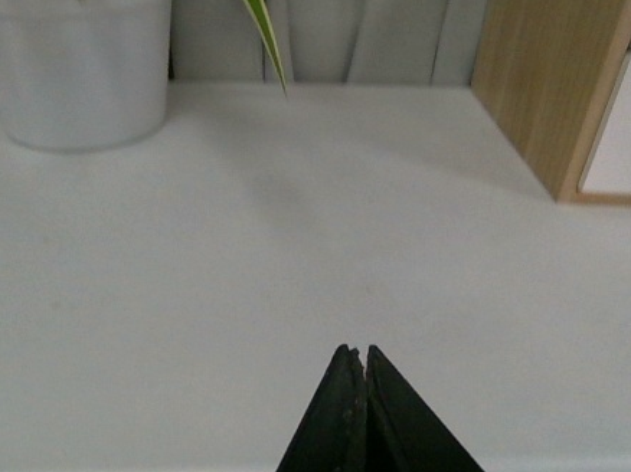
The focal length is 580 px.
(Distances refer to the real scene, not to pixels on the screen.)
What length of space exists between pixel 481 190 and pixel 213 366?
0.271 metres

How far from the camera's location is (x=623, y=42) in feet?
1.219

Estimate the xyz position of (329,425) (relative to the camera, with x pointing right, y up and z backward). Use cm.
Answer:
(0.2, -2.5, -7.5)

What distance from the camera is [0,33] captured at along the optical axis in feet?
1.320

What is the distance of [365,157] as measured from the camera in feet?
1.656

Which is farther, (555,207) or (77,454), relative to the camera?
(555,207)

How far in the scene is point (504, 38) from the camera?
556mm

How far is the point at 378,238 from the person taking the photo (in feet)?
1.307

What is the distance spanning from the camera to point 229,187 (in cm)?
44.8

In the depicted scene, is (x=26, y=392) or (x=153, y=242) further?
(x=153, y=242)

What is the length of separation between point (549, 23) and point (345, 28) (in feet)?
0.742

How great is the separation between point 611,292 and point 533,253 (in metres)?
0.053

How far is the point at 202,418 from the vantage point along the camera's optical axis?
257mm

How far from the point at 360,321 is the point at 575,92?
237 mm

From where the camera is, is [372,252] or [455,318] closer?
[455,318]

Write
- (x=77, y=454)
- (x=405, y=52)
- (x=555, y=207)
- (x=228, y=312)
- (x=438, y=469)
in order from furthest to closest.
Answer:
(x=405, y=52)
(x=555, y=207)
(x=228, y=312)
(x=77, y=454)
(x=438, y=469)

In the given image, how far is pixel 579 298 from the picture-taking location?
0.352m

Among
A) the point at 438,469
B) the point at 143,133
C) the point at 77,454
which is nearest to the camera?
the point at 438,469

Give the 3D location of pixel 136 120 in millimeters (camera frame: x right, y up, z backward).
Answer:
(-154, 99, -492)

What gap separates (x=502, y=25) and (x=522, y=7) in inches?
2.06

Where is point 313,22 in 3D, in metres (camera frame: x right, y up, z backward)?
(-0.003, 0.224, -0.610)

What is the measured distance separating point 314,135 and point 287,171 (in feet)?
0.259

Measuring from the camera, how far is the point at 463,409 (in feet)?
0.893
